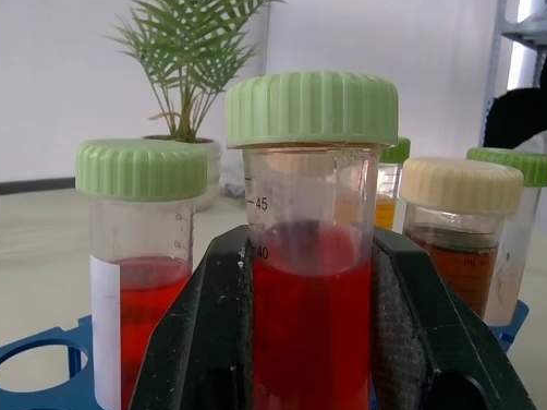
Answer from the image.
distance camera to the cream-cap brownish tube at (459, 238) (m):
0.134
Euclidean distance pixel (470, 217) to the cream-cap brownish tube at (459, 238) (m):
0.008
nearest pick (pixel (470, 217), pixel (374, 290)):
pixel (374, 290)
pixel (280, 294) depth value (m):
0.083
pixel (184, 204) range from camera (m):
0.118
closest to lens, pixel (487, 197) or pixel (180, 95):
pixel (487, 197)
